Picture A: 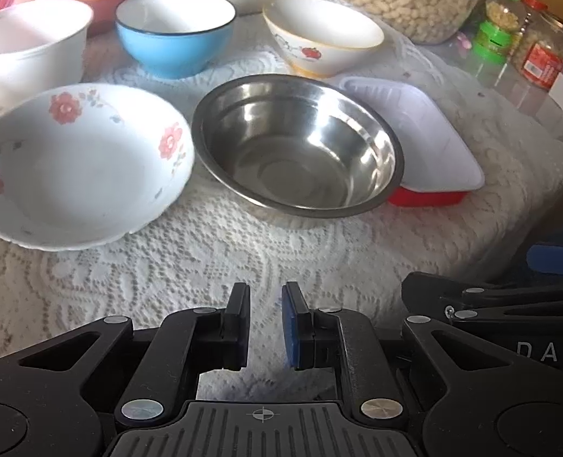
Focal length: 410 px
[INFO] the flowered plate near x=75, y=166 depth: 31 cm
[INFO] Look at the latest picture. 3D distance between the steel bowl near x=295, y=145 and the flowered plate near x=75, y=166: 20 cm
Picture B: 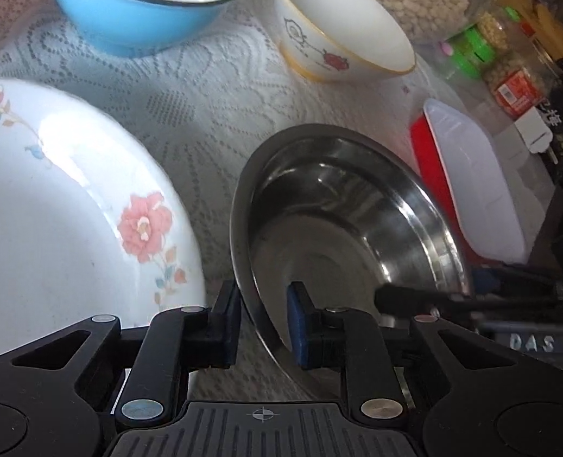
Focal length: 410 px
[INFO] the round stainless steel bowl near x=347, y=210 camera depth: 25 cm
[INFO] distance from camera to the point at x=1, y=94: 15 cm
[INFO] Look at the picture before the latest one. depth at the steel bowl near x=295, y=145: 38 cm
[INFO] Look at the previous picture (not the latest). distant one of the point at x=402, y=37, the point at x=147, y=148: The point at x=402, y=37
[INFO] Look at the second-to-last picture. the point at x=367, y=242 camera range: 33 cm
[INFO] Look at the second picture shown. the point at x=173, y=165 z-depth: 23 cm
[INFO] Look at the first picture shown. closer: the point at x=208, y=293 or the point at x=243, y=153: The point at x=208, y=293
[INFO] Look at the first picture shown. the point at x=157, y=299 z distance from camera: 26 cm
